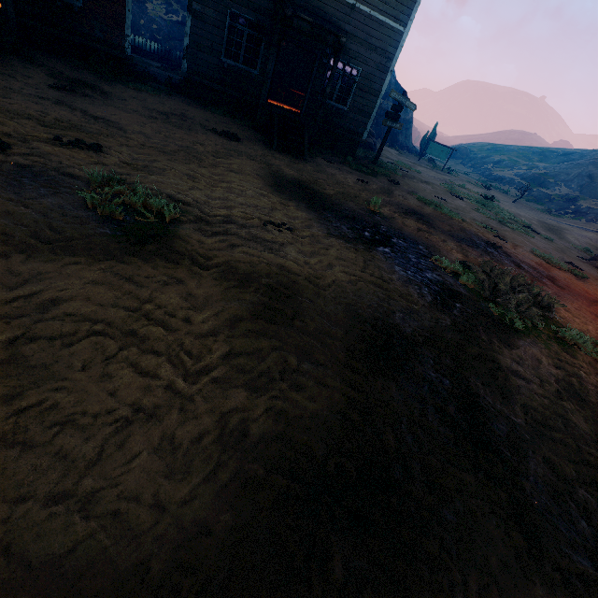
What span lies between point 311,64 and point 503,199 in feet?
66.3

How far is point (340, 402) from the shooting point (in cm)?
249

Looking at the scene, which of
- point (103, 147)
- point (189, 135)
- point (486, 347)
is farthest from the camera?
point (189, 135)

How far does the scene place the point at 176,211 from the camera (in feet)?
12.9

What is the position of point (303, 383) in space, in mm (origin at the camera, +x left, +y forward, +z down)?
(-35, 2500, 707)

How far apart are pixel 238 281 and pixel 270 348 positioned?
0.95m

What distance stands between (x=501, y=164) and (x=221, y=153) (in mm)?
57243

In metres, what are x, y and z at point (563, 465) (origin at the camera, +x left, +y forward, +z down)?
(-2.41, 2.72, 1.52)

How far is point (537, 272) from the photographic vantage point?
861 cm

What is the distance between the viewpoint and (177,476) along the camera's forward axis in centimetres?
170

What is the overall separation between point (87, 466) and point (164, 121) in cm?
936

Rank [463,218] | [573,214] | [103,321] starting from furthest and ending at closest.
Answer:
1. [573,214]
2. [463,218]
3. [103,321]

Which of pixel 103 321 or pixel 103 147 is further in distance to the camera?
pixel 103 147

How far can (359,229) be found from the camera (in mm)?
6199

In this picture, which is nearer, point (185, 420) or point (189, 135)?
point (185, 420)

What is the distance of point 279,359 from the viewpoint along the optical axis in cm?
261

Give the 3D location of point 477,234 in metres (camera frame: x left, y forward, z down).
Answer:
(-6.13, 10.25, -2.23)

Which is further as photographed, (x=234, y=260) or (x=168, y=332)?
(x=234, y=260)

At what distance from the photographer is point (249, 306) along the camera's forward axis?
2994mm

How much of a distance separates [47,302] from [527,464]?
4.20 m

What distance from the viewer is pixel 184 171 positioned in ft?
18.4

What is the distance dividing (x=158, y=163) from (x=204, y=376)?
15.9 ft

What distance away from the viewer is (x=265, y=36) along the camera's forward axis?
36.7 feet
